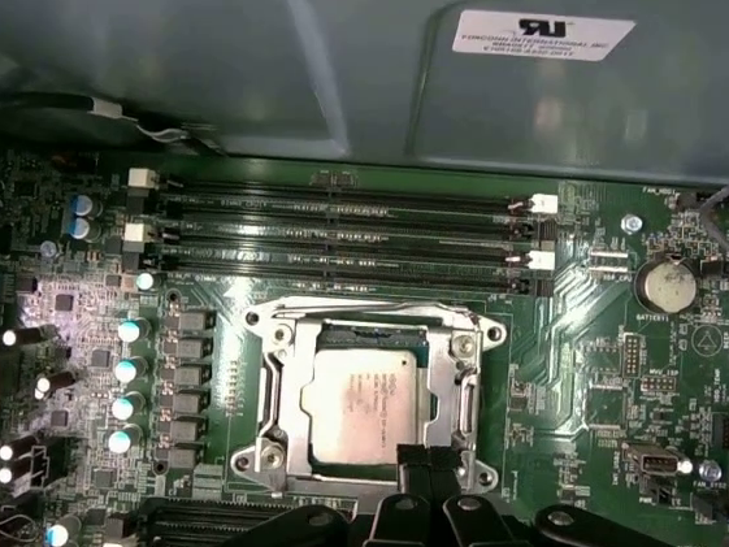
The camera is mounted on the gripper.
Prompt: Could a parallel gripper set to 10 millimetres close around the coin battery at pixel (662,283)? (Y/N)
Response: N.

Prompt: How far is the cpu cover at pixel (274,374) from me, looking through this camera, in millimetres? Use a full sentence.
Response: The distance from the camera to the cpu cover at pixel (274,374) is 194 millimetres.

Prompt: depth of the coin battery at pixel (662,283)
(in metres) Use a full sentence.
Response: The coin battery at pixel (662,283) has a depth from the camera of 0.197 metres.

